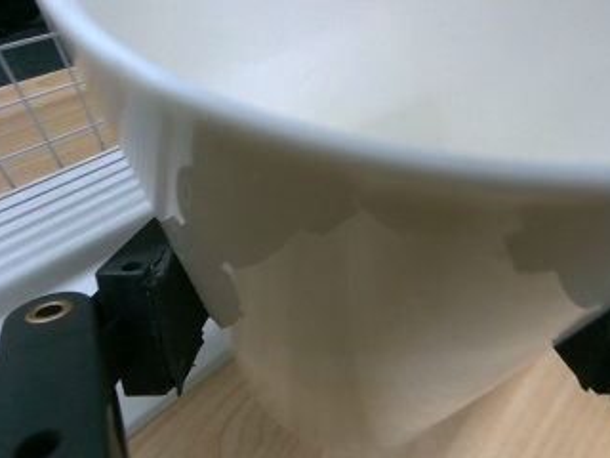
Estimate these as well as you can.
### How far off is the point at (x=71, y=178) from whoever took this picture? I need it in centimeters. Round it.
Around 25cm

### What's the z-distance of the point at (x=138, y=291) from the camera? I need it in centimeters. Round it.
Around 7cm

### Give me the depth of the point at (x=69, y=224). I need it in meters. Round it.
Around 0.22m

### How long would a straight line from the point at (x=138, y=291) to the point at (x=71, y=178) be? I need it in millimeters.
Around 206mm

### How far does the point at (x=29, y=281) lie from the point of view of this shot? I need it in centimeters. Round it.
Around 20cm

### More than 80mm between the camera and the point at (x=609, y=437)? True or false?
True

